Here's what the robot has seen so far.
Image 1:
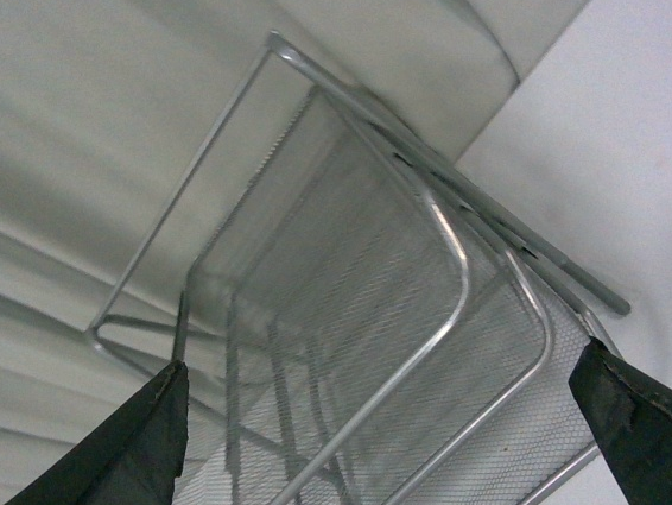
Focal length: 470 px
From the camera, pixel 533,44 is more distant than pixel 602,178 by 9.5 centimeters.
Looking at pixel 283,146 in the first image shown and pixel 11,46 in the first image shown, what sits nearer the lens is pixel 11,46 in the first image shown.
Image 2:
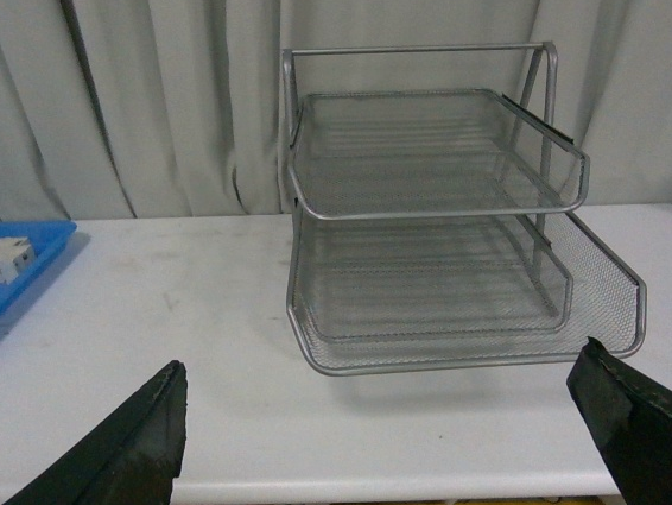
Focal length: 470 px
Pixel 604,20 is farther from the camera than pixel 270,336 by 10.5 centimeters.
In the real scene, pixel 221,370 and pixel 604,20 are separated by 63.7 centimeters, point to point.
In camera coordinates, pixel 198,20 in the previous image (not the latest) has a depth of 40.2 centimeters.
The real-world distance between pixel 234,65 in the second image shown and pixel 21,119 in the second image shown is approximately 31.7 centimeters.
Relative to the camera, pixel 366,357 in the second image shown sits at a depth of 33.0 centimeters.
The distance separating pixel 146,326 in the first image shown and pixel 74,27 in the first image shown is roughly 26.7 centimeters.
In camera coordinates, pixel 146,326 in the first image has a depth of 45.2 centimeters.
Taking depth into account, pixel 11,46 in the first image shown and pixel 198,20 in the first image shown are 15.1 centimeters apart.
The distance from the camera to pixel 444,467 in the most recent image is 37.6 centimeters.
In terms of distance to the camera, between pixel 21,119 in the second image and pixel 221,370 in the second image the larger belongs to pixel 21,119 in the second image.
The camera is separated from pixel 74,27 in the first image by 37.8 centimeters.
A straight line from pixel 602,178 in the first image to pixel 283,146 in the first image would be 28.8 centimeters long.
